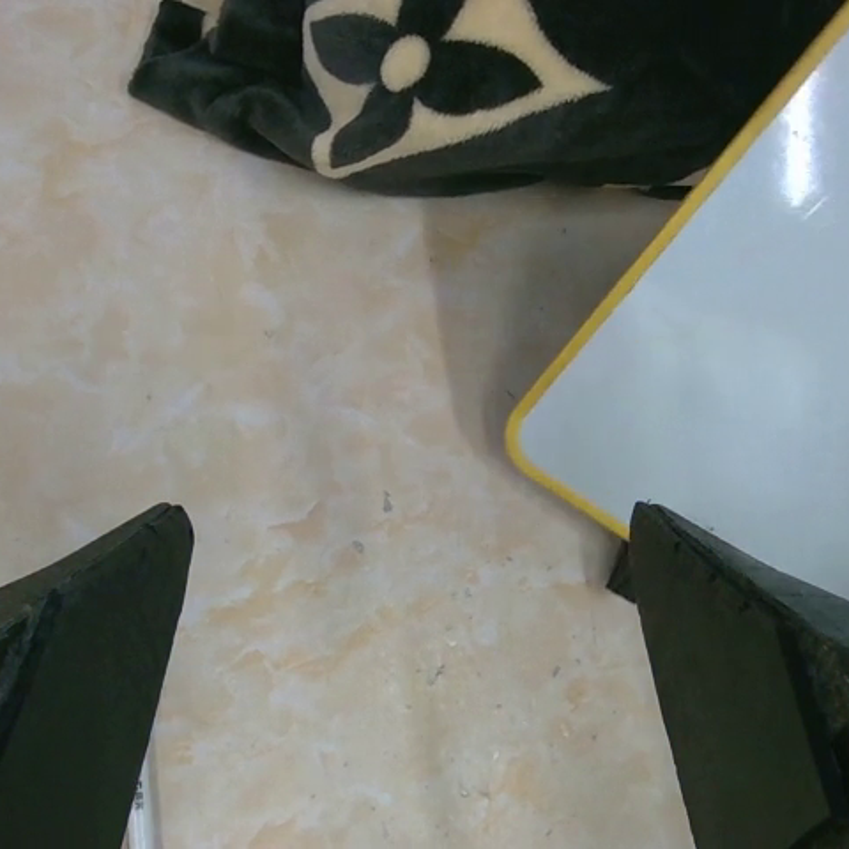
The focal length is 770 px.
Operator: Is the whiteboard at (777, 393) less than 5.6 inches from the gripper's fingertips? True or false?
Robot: false
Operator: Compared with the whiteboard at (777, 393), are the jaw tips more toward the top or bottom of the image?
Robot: bottom
